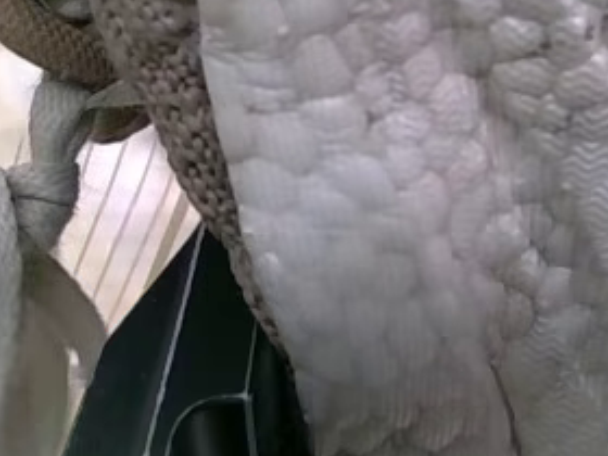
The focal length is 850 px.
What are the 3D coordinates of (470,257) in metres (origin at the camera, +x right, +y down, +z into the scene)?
(0.012, 0.002, 0.063)

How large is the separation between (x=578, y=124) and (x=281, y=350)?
28 millimetres

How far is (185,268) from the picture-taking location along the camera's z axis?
0.239 feet

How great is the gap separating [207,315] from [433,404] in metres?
0.02

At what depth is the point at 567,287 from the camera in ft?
0.21

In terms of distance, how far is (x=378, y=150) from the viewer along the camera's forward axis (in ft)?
0.20

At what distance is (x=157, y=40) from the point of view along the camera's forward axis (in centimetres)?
6.3

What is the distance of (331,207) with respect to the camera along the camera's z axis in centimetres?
6.0

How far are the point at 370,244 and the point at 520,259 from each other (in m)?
0.01

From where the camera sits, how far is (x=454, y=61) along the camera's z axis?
0.06 m

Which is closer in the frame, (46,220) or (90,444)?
(90,444)

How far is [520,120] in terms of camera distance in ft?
0.20

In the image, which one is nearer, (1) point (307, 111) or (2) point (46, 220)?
(1) point (307, 111)

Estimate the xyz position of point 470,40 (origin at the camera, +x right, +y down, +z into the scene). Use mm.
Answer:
(12, -13, 58)

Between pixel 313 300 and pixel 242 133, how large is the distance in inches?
0.52

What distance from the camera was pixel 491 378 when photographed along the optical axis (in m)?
0.07

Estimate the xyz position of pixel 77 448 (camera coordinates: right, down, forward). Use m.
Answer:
(-0.015, 0.015, 0.061)

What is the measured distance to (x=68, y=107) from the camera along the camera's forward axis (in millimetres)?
88

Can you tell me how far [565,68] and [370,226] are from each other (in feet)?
0.06

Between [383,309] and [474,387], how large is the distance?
1.2cm

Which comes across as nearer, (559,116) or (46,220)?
(559,116)
